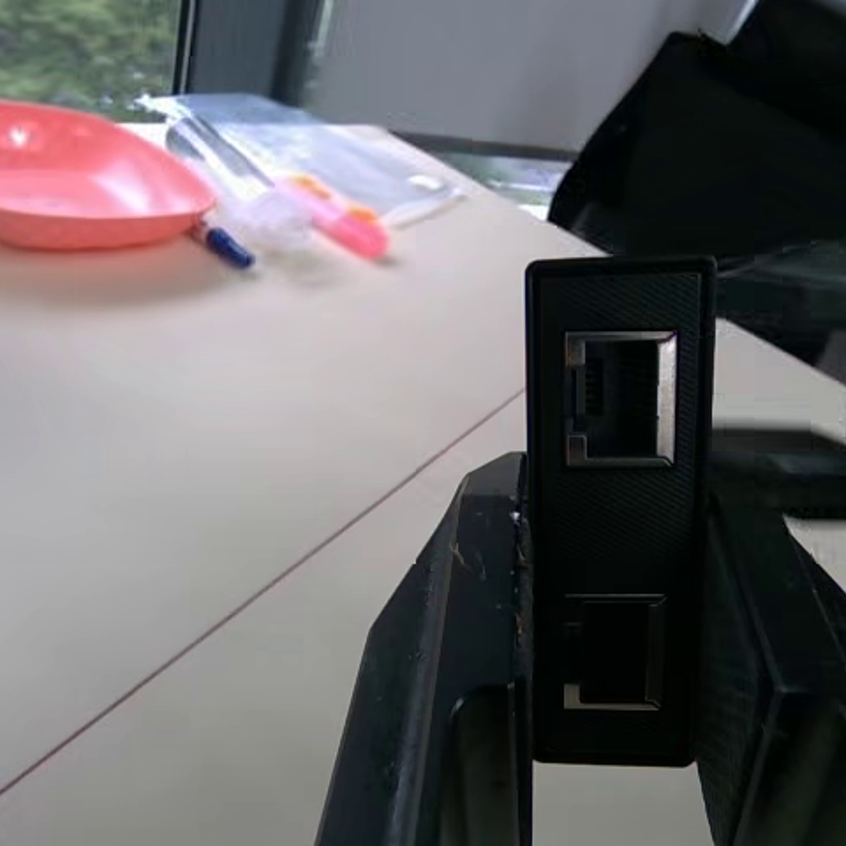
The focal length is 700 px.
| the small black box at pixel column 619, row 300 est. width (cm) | 2 |
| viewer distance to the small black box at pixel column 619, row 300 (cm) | 8 |
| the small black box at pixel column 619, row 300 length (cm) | 6 |
